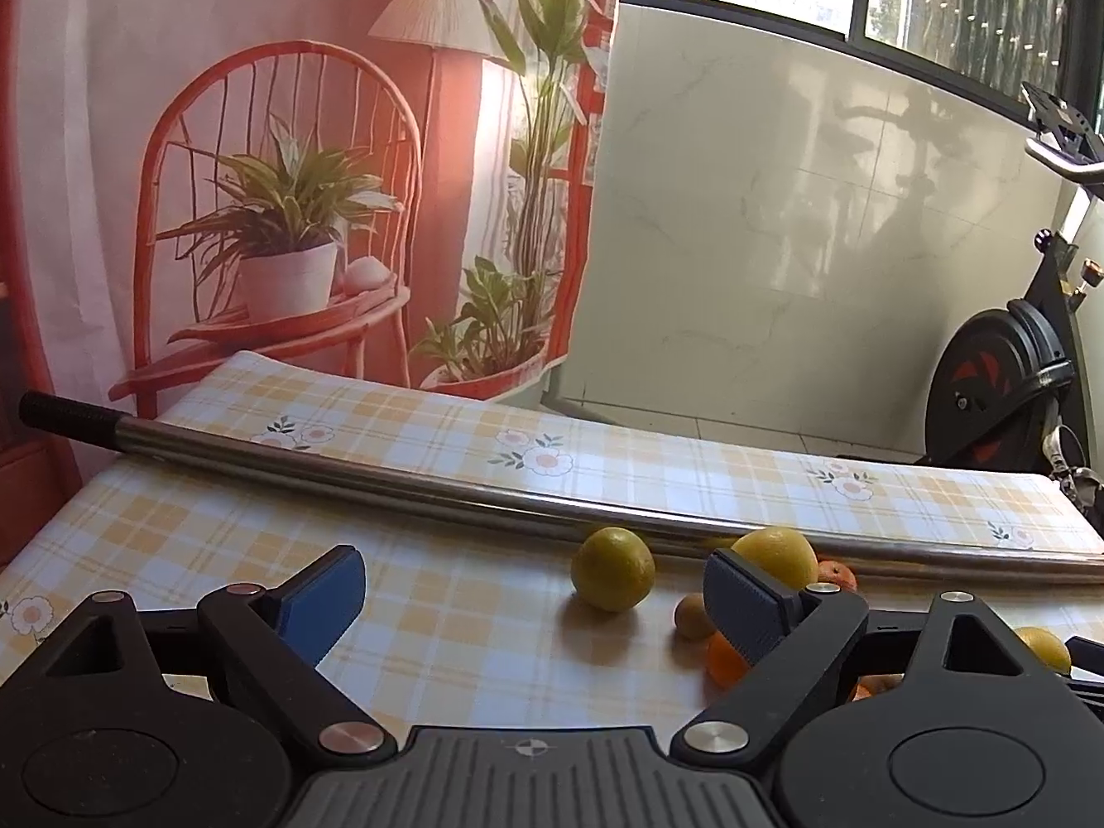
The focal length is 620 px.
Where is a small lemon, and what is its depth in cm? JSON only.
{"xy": [611, 565], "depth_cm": 32.9}
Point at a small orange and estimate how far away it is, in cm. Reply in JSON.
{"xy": [721, 673], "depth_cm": 29.5}
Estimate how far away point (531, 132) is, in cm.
97.3
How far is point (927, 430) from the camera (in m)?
1.325
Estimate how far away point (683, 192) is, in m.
1.316
